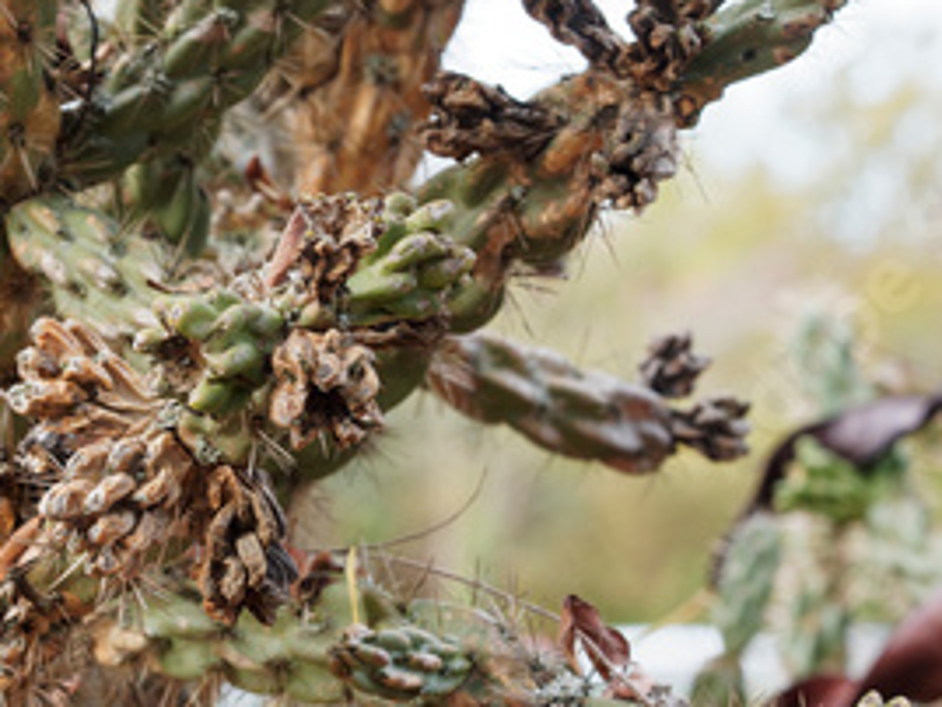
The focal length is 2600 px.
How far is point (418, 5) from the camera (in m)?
0.735
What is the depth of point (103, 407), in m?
0.528
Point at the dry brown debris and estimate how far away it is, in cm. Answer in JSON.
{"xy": [243, 547], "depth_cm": 51.8}
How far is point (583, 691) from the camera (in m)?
0.567
